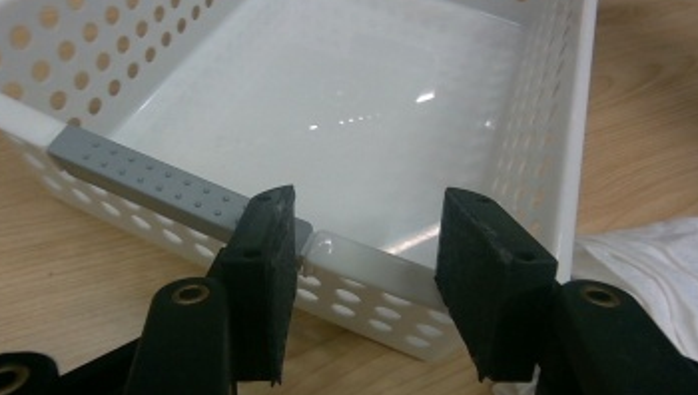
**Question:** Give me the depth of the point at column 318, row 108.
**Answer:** 25.2 cm.

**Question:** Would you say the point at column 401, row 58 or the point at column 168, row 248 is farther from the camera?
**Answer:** The point at column 401, row 58.

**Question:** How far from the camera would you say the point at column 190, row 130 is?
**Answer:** 23.2 cm.

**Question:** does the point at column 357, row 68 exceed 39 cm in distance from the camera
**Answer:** Nope.

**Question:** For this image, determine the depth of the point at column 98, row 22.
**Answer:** 19.9 cm.

